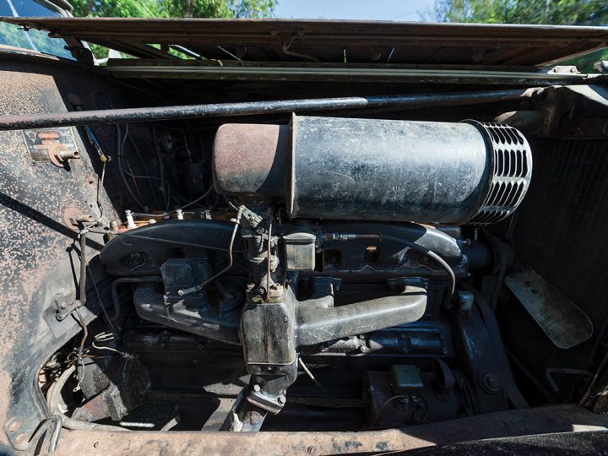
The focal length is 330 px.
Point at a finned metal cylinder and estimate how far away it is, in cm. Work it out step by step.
Position in the image: (376, 168)
Opposite edges: (214, 160), (530, 176)
Apparent span = √((530 − 214)² + (176 − 160)²) = 316 px
Actual span ≈ 49.0 cm
Depth = focal length × actual span ÷ apparent span = 330 × 49.0 ÷ 316 = 51.2 cm
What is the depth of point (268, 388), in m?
0.65
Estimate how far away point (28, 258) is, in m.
0.62
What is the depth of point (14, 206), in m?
0.61
